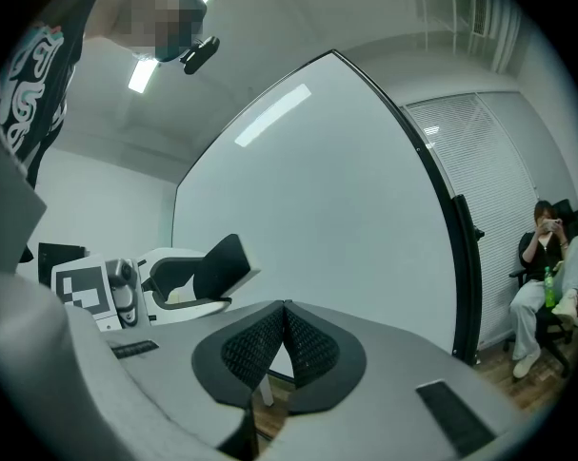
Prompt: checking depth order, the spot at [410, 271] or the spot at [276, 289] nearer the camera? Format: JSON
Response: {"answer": "spot at [410, 271]"}

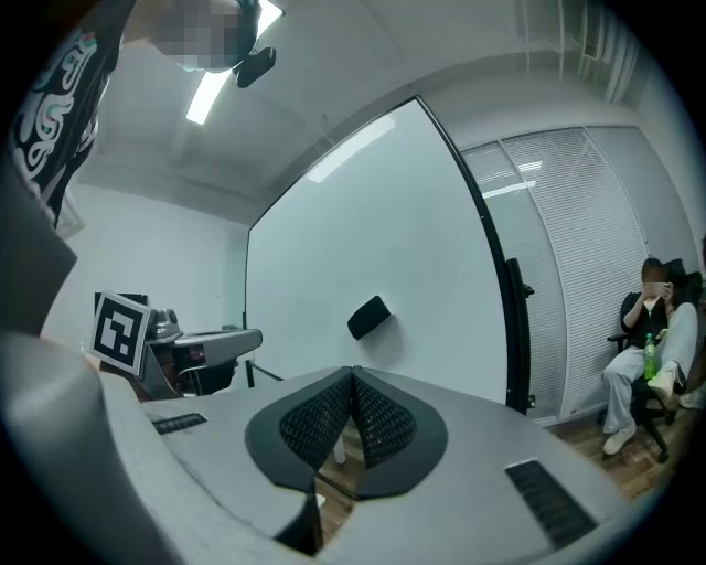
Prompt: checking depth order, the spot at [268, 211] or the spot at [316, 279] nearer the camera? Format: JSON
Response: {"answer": "spot at [316, 279]"}

